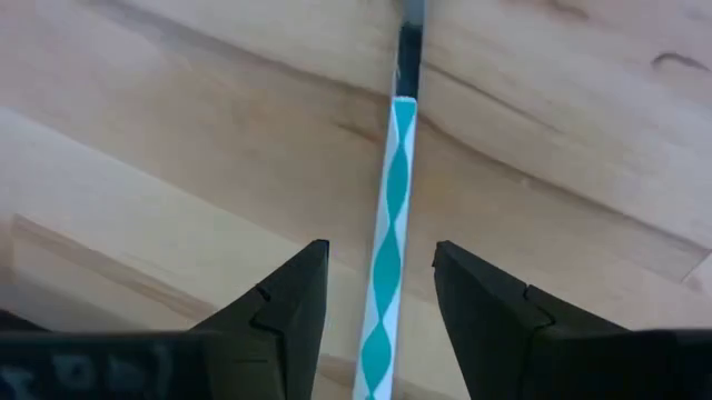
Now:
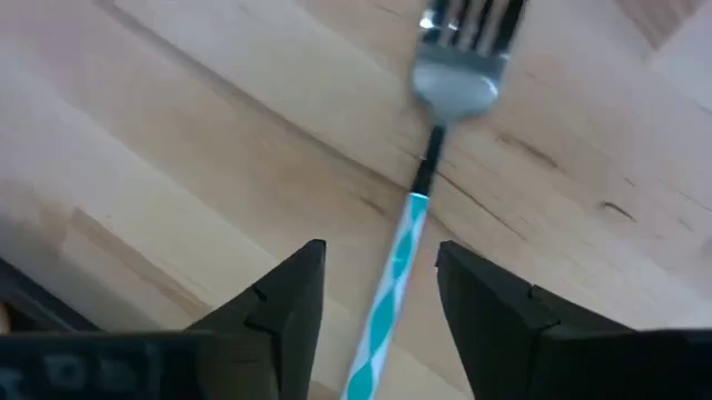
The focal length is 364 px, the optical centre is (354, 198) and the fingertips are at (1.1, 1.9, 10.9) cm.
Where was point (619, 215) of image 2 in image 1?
[680, 67]
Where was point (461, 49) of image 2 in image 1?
out of view
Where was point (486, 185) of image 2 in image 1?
[490, 66]
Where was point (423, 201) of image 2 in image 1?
[410, 108]
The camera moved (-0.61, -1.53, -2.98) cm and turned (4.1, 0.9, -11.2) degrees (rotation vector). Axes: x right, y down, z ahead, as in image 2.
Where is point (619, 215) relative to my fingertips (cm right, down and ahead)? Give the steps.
Match in image 1: (680, 67)
Lens distortion: small
Without the rotation = (680, 67) rotated by (-4.1, -0.9, 11.2) degrees = (681, 160)
Disparity in x = 681 − 619 = 62 px
Pixels from centre = 681 − 354 = 327 px
Depth = (focal length × move right − pixels from centre × move ahead) ÷ disparity = (364 × (-0.61) − 327 × (-2.98)) ÷ 62 = (-222.04 − (-974.46)) ÷ 62 = 752.42 ÷ 62 = 12.1 cm
Right of the camera = (x − centre x) × depth ÷ focal length = (619 − 354) × 12.1 ÷ 364 = 8.8 cm
Down from the camera = (y − centre y) × depth ÷ focal length = (215 − 198) × 12.1 ÷ 364 = 0.6 cm
From the fingertips = (right, down, depth) − fingertips = (8.8, 0.6, 12.1) − (1.1, 1.9, 10.9) = (7.7, -1.3, 1.2) cm
Would the fingertips close on that exact spot? no
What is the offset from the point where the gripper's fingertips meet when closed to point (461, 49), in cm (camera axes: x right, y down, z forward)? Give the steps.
Match in image 1: out of view, so can't triangulate
Depth ≈ 11.6 cm
Right of the camera = (x − centre x) × depth ÷ focal length = (461 − 354) × 11.6 ÷ 364 = 3.4 cm
Down from the camera = (y − centre y) × depth ÷ focal length = (49 − 198) × 11.6 ÷ 364 = -4.7 cm
From the fingertips = (right, down, depth) − fingertips = (3.4, -4.7, 11.6) − (1.1, 1.9, 10.9) = (2.3, -6.6, 0.7) cm
Would the fingertips close on that exact spot? no
